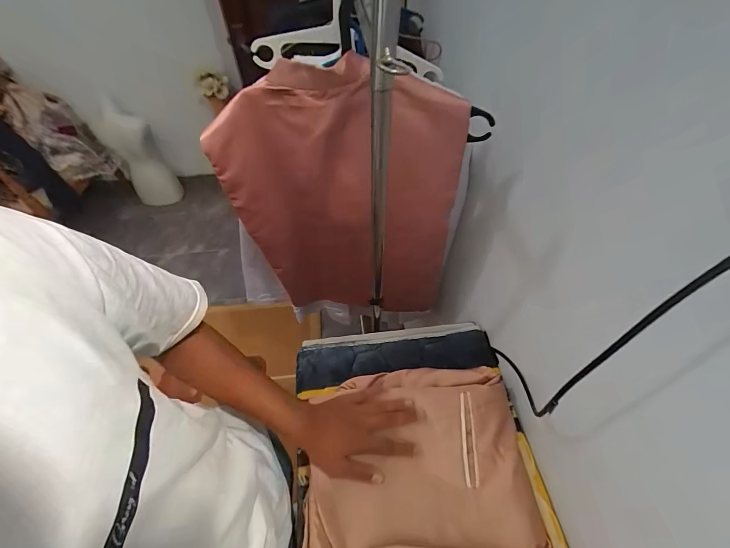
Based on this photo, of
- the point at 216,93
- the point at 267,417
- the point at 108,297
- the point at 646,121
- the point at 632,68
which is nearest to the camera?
the point at 108,297

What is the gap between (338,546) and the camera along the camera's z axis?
17.58 inches

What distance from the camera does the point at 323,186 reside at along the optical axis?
55.0cm

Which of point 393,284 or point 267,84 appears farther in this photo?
point 393,284

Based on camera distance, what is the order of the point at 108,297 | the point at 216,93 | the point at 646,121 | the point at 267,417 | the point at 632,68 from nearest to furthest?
the point at 108,297 → the point at 267,417 → the point at 632,68 → the point at 646,121 → the point at 216,93

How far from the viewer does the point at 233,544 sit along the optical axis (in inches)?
11.57

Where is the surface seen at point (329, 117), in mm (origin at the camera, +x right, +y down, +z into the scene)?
(-57, -255, 508)

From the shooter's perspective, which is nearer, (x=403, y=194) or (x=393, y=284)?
(x=403, y=194)

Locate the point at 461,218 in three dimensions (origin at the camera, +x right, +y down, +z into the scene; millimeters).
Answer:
(227, -130, 733)

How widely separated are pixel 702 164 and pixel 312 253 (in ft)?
2.749

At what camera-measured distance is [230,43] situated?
1.649 m

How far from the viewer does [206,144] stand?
520 mm

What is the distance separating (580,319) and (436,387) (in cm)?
25.0

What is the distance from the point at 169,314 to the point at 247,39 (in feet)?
5.359

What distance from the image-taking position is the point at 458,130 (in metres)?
0.461

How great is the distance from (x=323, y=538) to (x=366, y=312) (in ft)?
1.947

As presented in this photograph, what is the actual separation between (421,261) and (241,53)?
1607 millimetres

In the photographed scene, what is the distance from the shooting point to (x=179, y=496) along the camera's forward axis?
26.4 centimetres

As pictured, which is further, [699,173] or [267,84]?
[699,173]

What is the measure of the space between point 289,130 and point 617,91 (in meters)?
0.583

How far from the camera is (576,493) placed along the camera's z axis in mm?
409

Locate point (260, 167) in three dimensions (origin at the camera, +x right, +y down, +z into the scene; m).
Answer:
(-0.172, -0.176, 0.515)

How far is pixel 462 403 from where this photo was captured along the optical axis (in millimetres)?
532
